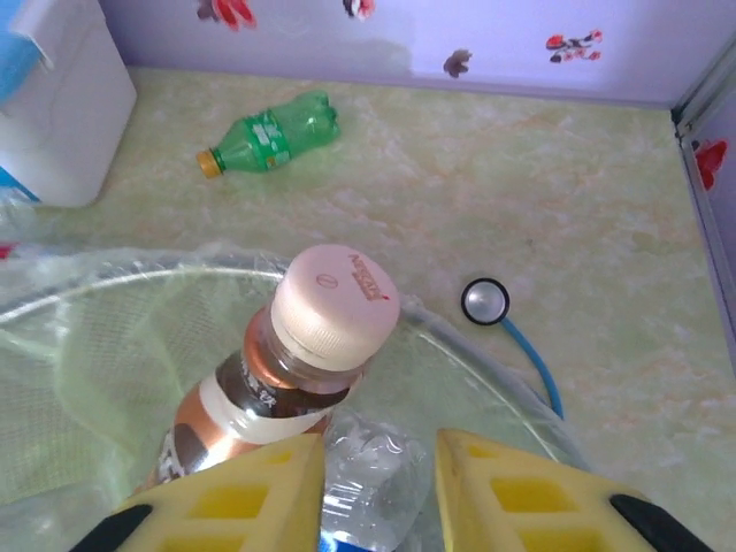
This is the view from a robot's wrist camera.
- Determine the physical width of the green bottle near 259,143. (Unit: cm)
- 6 cm, roughly.
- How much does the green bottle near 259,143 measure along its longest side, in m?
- 0.16 m, roughly.
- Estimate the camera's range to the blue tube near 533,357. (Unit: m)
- That's 0.42 m.
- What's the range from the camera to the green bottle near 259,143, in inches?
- Roughly 19 in.
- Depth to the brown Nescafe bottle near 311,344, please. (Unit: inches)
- The brown Nescafe bottle near 311,344 sits about 4 in away.
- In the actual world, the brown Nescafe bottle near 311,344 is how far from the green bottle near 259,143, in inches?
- Just about 16 in.
